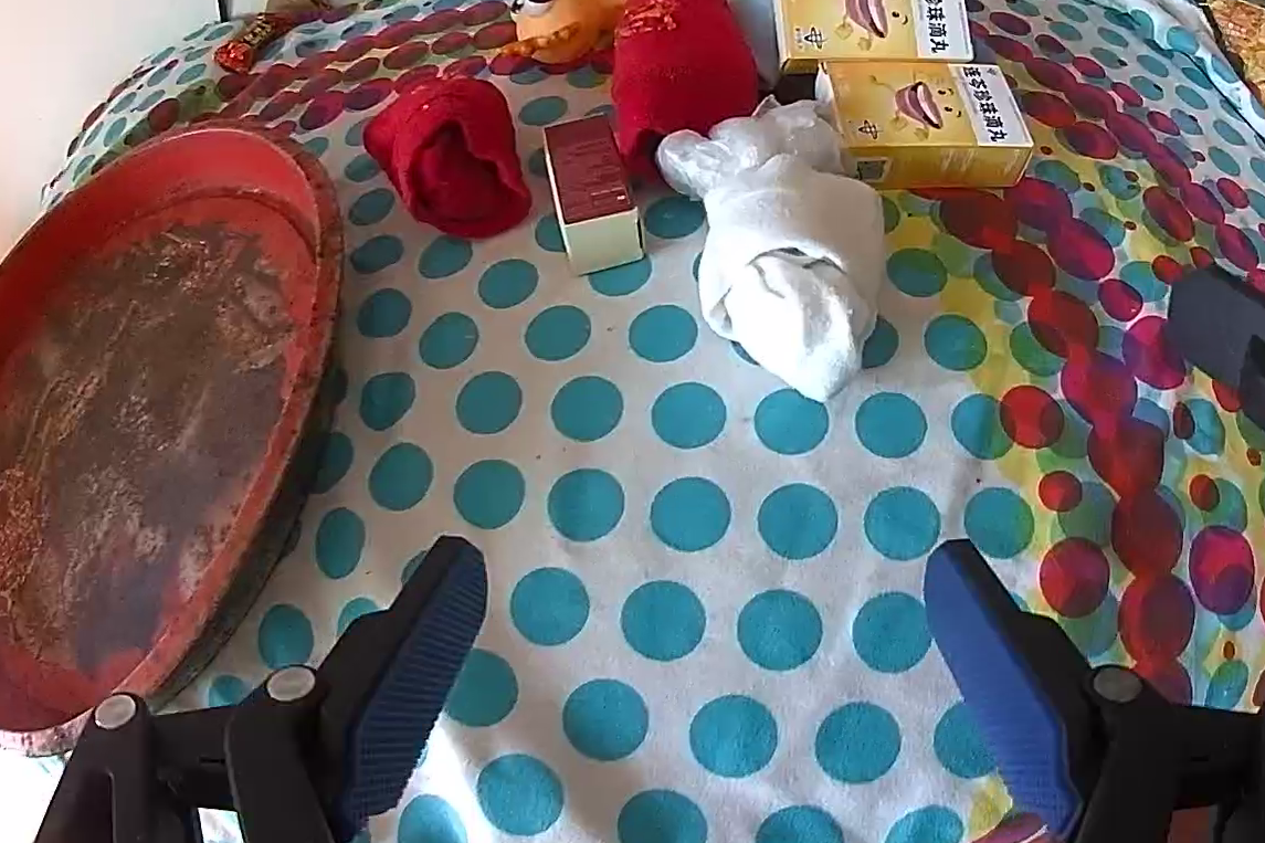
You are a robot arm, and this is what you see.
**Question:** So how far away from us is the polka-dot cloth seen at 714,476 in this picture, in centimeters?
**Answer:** 21.0 cm, roughly.

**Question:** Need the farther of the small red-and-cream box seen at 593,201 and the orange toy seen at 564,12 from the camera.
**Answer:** The more distant is the orange toy.

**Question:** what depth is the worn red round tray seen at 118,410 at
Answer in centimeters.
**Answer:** About 22.7 cm.

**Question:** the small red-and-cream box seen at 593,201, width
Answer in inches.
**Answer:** roughly 1.1 in

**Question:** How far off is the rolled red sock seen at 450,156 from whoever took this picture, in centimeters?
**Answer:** Approximately 23.3 cm.

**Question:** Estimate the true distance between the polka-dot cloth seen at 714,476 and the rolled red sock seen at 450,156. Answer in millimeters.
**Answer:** 150 mm

